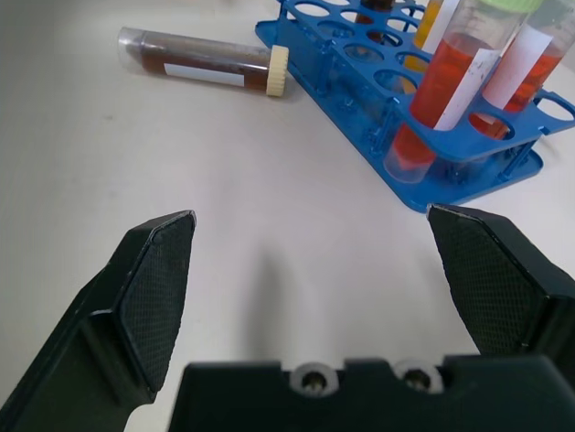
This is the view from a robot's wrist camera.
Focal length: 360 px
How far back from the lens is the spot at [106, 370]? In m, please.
0.061

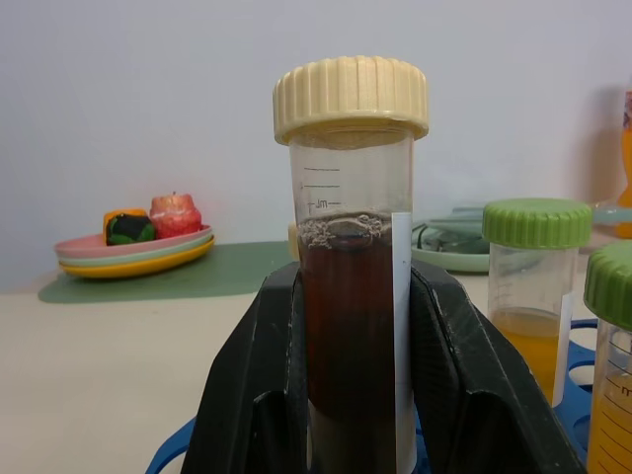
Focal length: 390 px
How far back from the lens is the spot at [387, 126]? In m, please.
0.074

